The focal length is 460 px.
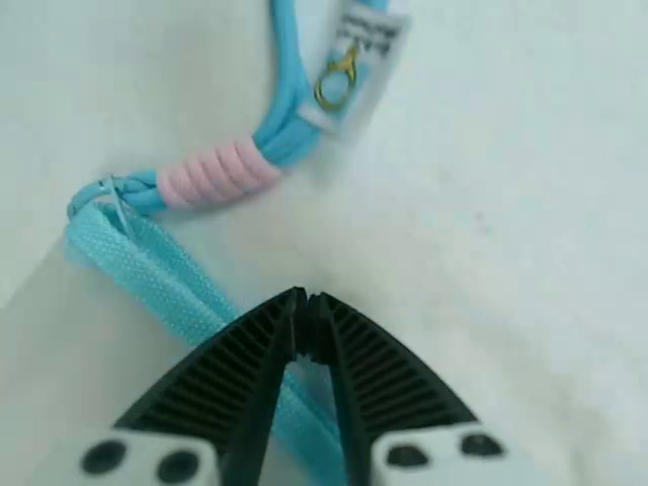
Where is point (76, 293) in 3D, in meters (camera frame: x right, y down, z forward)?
(-0.089, 0.017, 0.158)

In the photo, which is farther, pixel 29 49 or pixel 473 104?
pixel 29 49

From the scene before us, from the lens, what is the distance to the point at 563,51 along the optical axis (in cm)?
12.5

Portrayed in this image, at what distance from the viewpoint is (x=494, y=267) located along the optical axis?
12.8 cm

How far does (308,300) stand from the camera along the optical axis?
13.9 cm

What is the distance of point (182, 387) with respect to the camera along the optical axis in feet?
0.308

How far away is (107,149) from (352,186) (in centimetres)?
8.7

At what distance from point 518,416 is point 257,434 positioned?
0.073 m

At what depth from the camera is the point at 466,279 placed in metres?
0.130

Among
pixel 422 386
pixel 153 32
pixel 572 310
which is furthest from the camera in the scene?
pixel 153 32

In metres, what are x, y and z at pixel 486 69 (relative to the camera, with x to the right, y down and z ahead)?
(0.043, -0.049, 0.130)

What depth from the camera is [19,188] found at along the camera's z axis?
165mm

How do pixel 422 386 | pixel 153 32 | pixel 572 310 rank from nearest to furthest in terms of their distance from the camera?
pixel 422 386
pixel 572 310
pixel 153 32

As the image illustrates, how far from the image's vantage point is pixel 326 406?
0.443ft

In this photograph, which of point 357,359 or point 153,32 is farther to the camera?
point 153,32

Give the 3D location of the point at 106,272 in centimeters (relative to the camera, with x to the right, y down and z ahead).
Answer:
(-7.1, 0.9, 14.3)

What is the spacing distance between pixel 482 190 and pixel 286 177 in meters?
0.059

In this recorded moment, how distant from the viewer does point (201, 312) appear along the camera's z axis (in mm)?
138

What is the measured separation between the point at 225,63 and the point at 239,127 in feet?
0.069

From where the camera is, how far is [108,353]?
0.155 metres

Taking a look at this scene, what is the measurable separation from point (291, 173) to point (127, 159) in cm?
5.8

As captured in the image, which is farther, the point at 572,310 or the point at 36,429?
the point at 36,429

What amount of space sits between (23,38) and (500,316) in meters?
0.191
